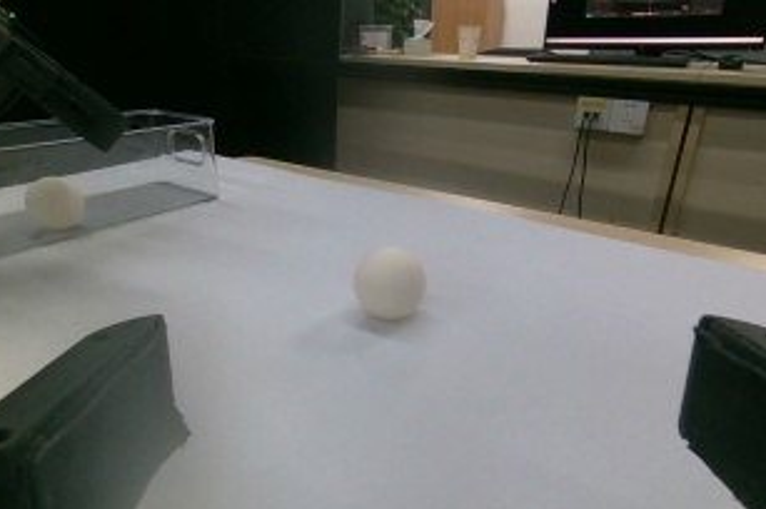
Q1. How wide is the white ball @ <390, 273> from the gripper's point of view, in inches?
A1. It's about 1.5 in across.

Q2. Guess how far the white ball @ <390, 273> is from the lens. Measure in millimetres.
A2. The depth is 283 mm.

